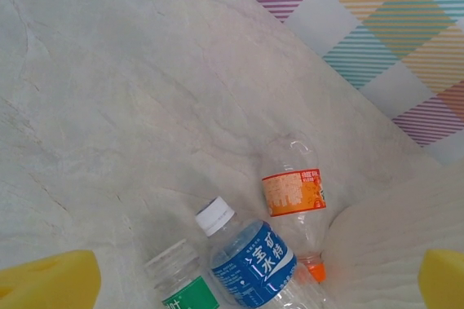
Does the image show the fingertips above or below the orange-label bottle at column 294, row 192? below
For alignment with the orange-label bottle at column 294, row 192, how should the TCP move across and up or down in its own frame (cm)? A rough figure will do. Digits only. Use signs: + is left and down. (-4, 11)
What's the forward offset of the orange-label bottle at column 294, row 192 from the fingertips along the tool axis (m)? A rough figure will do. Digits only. 0.20
